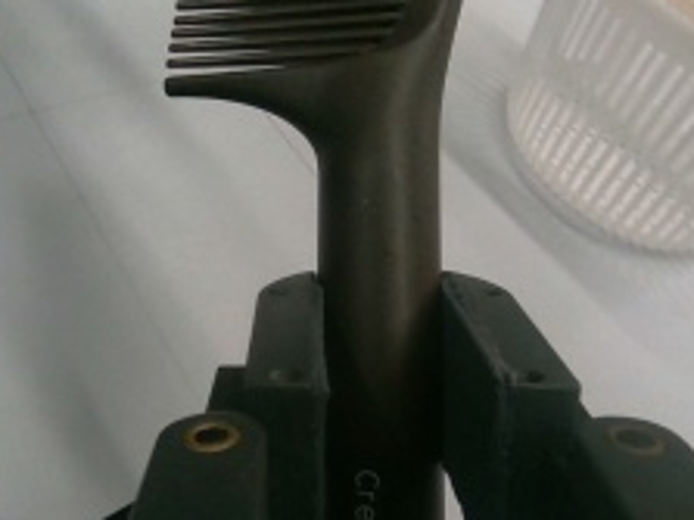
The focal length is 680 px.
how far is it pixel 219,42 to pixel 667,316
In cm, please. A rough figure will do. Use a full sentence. Going straight from pixel 219,42 to pixel 667,316 covers 25 centimeters.
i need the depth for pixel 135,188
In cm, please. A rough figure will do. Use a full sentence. The distance between the lens and pixel 135,188 is 27 centimeters.
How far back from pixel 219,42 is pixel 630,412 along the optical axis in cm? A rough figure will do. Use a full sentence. The depth of pixel 630,412 exceeds that of pixel 219,42 by 16 centimeters.
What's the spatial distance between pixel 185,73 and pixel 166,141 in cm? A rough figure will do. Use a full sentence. The distance of pixel 185,73 from pixel 166,141 is about 20 centimeters.
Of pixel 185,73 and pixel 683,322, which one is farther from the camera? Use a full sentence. Comparing pixel 185,73 and pixel 683,322, the more distant object is pixel 683,322.
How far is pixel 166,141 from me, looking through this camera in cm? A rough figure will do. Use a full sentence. Looking through the camera, pixel 166,141 is about 29 centimeters away.
